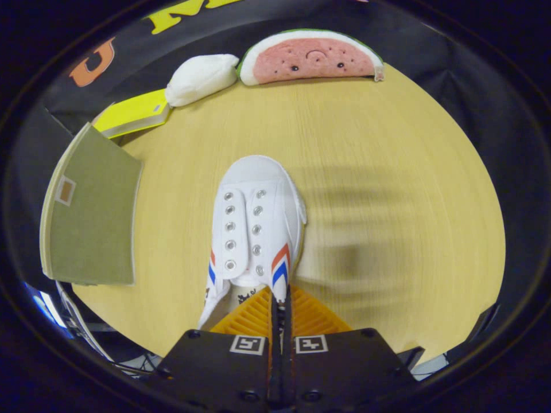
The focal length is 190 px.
<question>how far apart the spot at (365, 299) and the spot at (278, 143)
(Unit: cm) Digits only.</question>
<answer>24.1</answer>
<question>What's the depth to the spot at (298, 296) in cm? Digits only.</question>
<answer>11.8</answer>
<question>Tell me if the spot at (341, 184) is farther away than the spot at (336, 276).</question>
<answer>Yep</answer>
<question>From this vantage point, how far off is the spot at (278, 143) in cm? Digits only.</question>
<answer>24.1</answer>
<question>Estimate how far from the lens the spot at (365, 299) is. (Unit: cm) Digits only.</question>
<answer>14.2</answer>
<question>am i right that the spot at (333, 140) is further from camera than the spot at (159, 156)</question>
<answer>Nope</answer>
